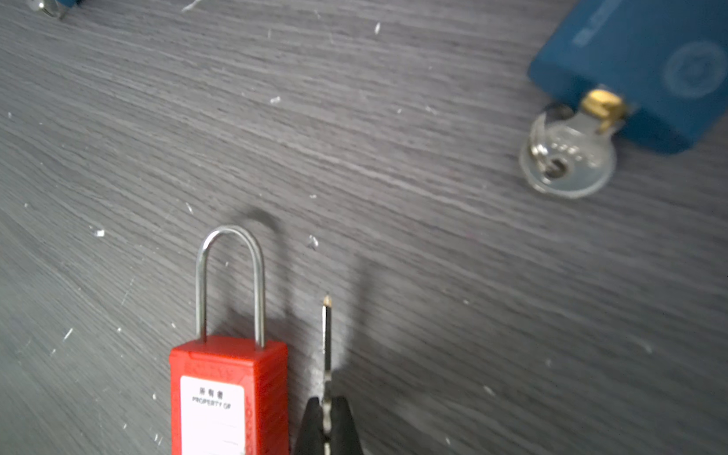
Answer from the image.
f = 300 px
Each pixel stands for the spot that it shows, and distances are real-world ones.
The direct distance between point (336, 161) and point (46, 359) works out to 20 centimeters.
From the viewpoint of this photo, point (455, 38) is 10 centimeters away.
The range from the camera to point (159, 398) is 12 centimeters.
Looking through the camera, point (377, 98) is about 10 centimeters away.
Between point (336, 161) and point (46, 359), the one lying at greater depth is point (46, 359).
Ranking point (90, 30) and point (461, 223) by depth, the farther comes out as point (90, 30).
